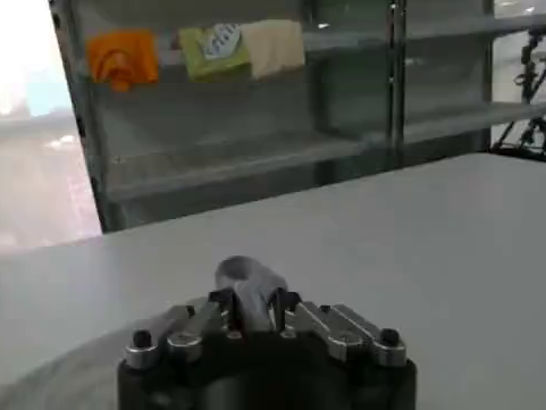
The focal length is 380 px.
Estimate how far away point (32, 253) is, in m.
0.561
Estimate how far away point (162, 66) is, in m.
1.072
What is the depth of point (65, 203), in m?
1.647
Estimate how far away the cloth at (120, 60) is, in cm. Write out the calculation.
Real size ≈ 18.1 cm
Opposite edges: (90, 67), (156, 54)
Apparent size = √((156 − 90)² + (67 − 54)²) = 67 px
Depth = focal length × real size ÷ apparent size = 380 × 18.1 ÷ 67 = 102.7 cm
